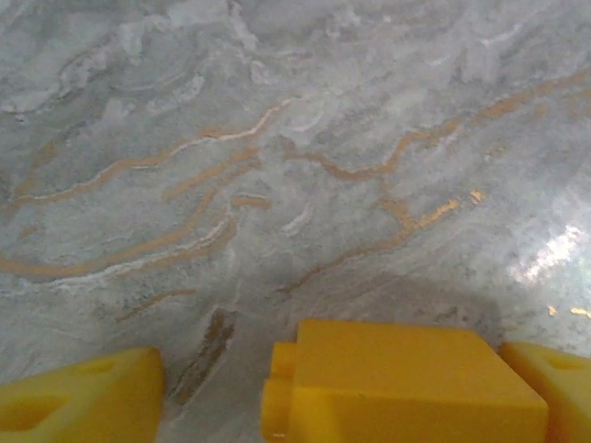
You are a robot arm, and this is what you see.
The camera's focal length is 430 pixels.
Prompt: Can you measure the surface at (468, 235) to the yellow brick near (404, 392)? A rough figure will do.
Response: 4 centimetres

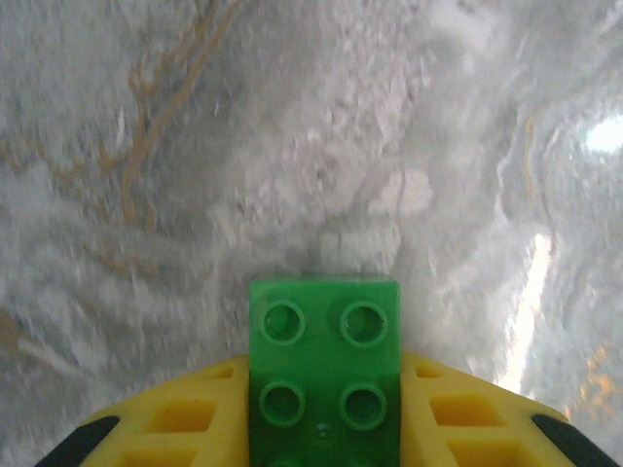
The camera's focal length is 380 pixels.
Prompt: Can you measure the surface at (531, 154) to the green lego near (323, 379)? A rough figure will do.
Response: 8 centimetres

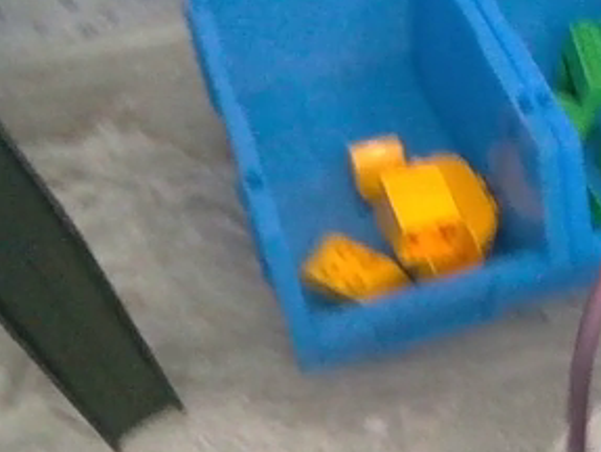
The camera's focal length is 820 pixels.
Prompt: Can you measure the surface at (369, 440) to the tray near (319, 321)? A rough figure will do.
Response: 8 centimetres

